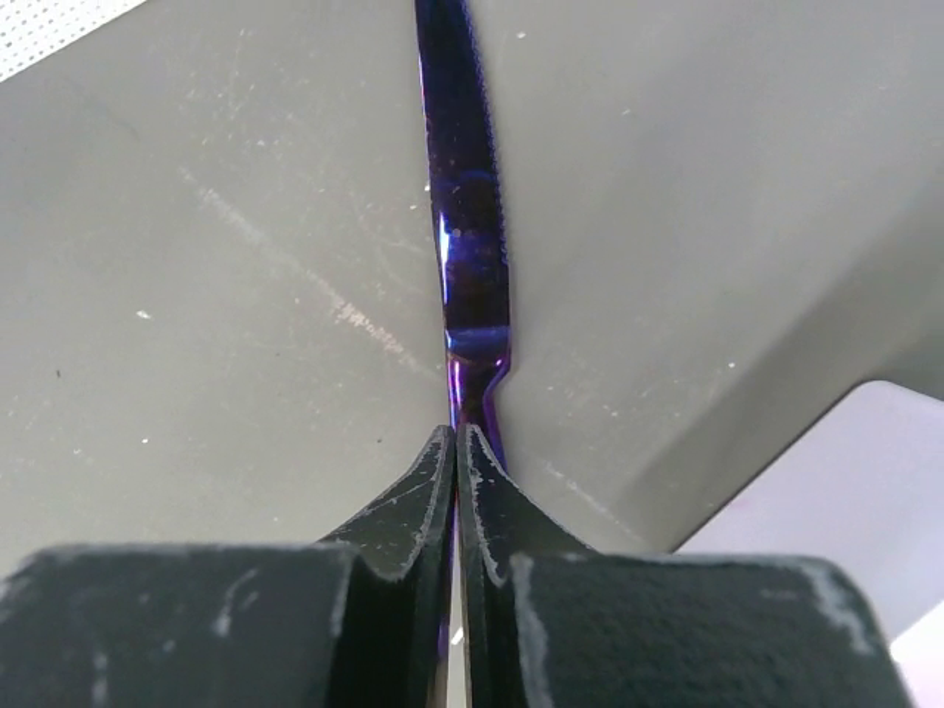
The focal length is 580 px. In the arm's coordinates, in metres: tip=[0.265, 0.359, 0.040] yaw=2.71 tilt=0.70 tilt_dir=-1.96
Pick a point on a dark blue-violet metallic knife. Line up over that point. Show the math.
Dark blue-violet metallic knife: at (465, 221)
Spot straight below the gripper: (460, 415)
Gap right in the picture ≈ 0.001 m
Gap up in the picture ≈ 0.055 m
Picture right, in the arm's axes = (cos(yaw), sin(yaw)) = (cos(2.71), sin(2.71)) = (-0.908, 0.418)
Picture up, in the arm's axes = (-sin(yaw), cos(yaw)) = (-0.418, -0.908)
Move = gap right · picture right + gap up · picture up = 0.001 · (-0.908, 0.418) + 0.055 · (-0.418, -0.908) = (-0.024, -0.050) m
Goal = tip + move = (0.265, 0.359) + (-0.024, -0.050) = (0.241, 0.309) m
Length of the move = √((-0.024)² + (-0.050)²) = 0.055 m
Already lined up (within 0.02 m)? 0.055 ≥ 0.02, so no
